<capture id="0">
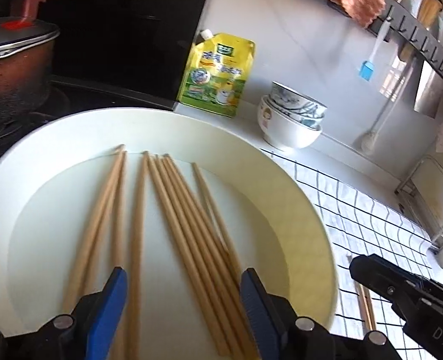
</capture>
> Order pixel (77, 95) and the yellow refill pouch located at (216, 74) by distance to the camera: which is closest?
pixel (77, 95)
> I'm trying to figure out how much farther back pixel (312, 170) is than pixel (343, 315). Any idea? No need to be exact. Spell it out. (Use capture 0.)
twenty centimetres
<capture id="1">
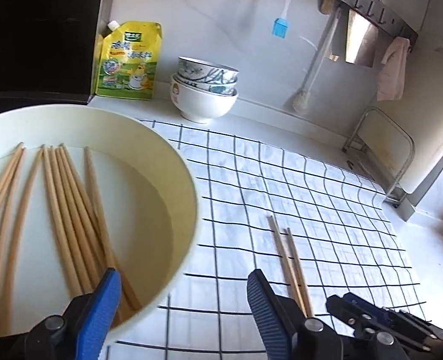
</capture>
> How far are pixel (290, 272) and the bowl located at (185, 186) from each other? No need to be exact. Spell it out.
sixteen centimetres
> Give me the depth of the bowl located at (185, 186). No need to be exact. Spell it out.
twenty-four centimetres
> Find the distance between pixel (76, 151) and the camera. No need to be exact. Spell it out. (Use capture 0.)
twenty-five centimetres
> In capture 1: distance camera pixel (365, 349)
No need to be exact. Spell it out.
six centimetres
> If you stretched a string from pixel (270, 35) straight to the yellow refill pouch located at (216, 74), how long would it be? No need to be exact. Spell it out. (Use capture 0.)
fifteen centimetres
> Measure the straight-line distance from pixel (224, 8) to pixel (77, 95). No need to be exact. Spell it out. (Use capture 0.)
thirty-five centimetres
